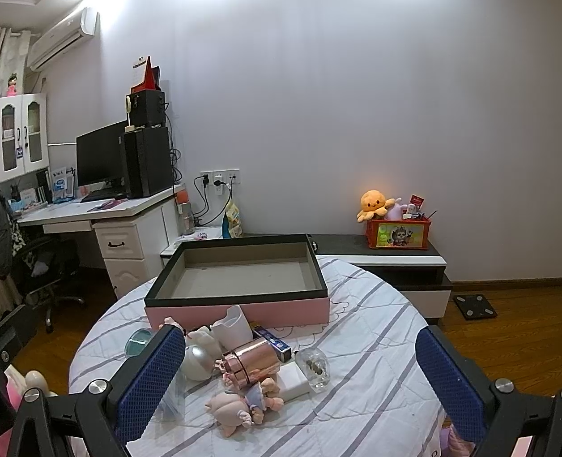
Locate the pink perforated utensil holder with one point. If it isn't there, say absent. absent
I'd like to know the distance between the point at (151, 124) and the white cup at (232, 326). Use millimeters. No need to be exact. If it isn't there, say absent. 1375mm
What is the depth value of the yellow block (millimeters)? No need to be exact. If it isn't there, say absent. absent
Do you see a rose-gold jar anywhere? yes
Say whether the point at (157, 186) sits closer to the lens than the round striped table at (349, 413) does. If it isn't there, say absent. no
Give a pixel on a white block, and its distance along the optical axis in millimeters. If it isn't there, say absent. (293, 387), 269mm
